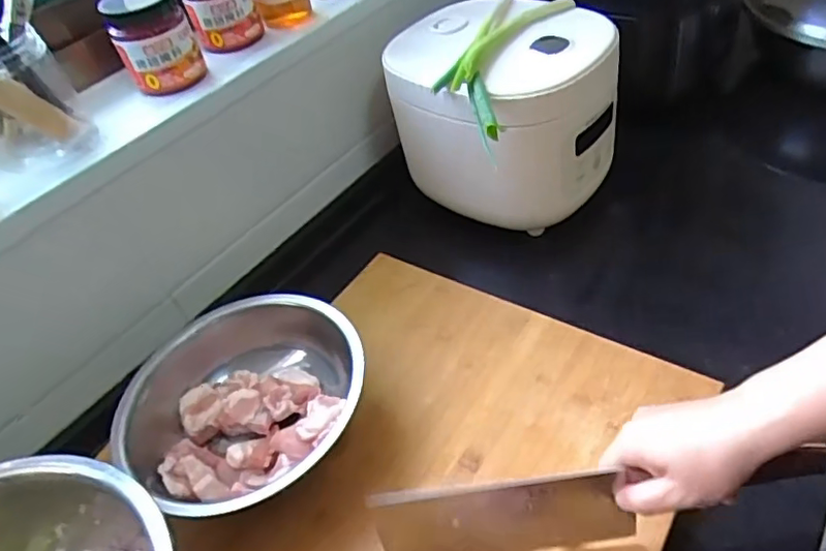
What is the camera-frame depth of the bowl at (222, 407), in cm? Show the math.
Opposite edges: (152, 497), (339, 310)
True span across the view ≈ 23.3 cm
Apparent span = √((339 - 152)² + (497 - 310)²) = 264 px
Focal length ≈ 600 px
Distance = focal length · true span / apparent span = 600 · 23.3 / 264 = 53.0 cm
